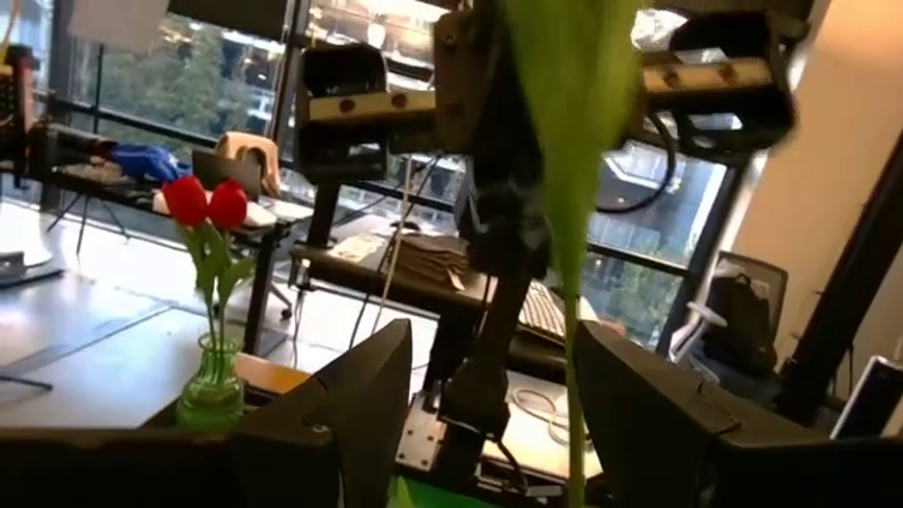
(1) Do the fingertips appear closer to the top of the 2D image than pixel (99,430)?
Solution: yes
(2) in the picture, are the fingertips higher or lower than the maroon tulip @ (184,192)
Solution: lower
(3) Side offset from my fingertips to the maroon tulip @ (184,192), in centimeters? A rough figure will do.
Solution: 25 cm left
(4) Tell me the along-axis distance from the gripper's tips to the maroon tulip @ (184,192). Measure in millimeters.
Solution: about 302 mm
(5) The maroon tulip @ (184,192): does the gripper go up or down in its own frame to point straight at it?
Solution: down
